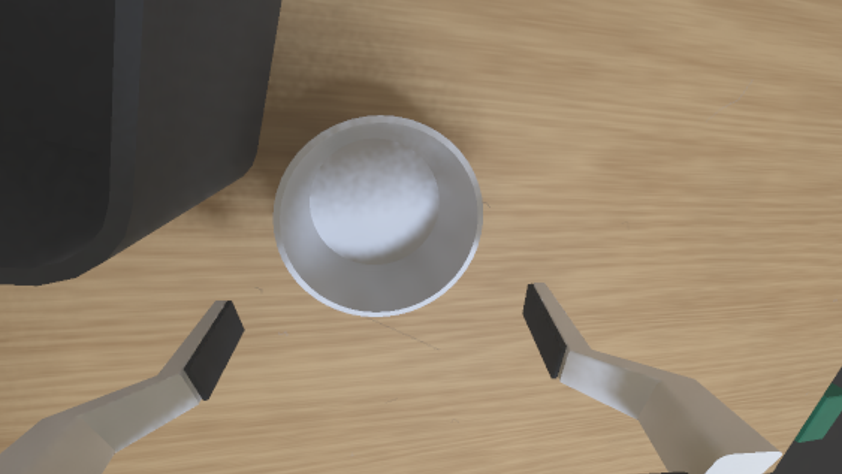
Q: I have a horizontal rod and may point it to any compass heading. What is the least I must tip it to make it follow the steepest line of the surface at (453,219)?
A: 75°.
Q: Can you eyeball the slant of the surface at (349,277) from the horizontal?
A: 74°.
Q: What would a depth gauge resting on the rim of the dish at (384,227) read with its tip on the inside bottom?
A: 3.3 cm.
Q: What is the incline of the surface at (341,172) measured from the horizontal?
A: 0°.
